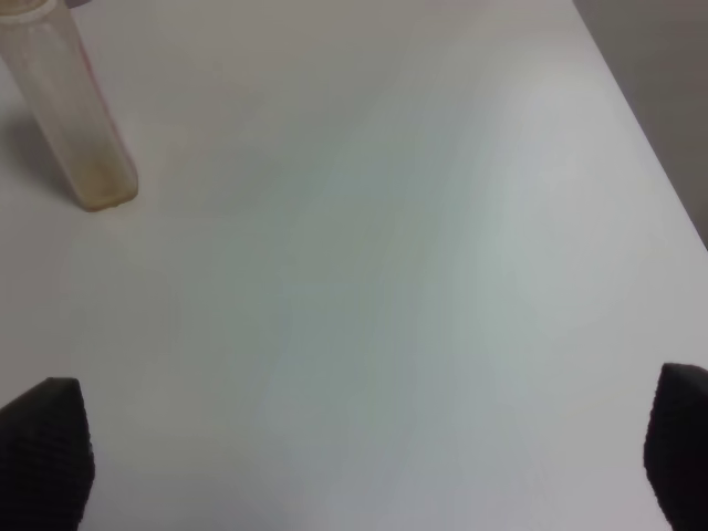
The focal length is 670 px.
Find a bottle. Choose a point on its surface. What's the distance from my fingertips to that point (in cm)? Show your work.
Where the fingertips would meet: at (370, 434), depth: about 12.0 cm
Bottle: at (42, 52), depth: about 36.2 cm
Ahead = object depth - fingertip depth = 36.2 - 12.0 = 24.2 cm
Right of the fingertips: about -16.9 cm
Down from the fingertips: about -14.4 cm
Total distance = sqrt(ahead^2 + right^2 + down^2) = sqrt(24.2^2 + (-16.9)^2 + (-14.4)^2) = 32.8 cm
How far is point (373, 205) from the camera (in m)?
0.46
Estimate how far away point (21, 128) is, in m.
0.51
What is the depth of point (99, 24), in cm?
58.9
